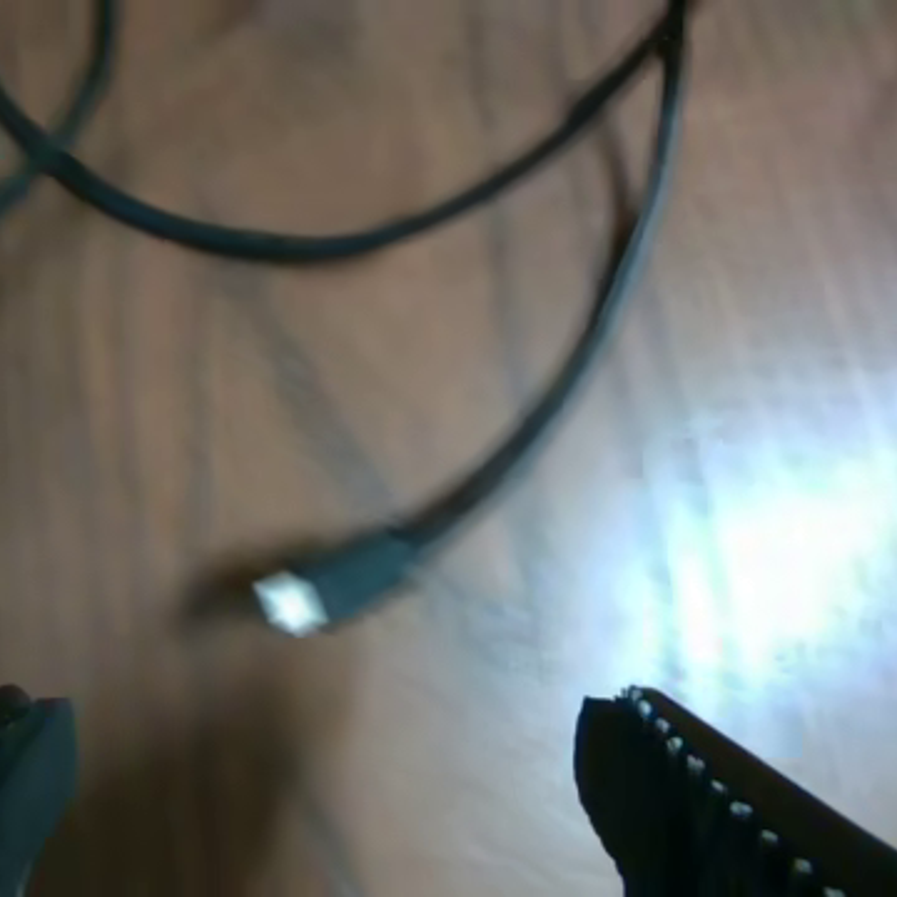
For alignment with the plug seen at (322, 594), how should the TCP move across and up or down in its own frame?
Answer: left 0.1 centimeters, down 2.1 centimeters
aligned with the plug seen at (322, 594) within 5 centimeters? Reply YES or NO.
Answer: YES
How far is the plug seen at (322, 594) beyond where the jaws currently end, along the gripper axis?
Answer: approximately 5.7 centimeters
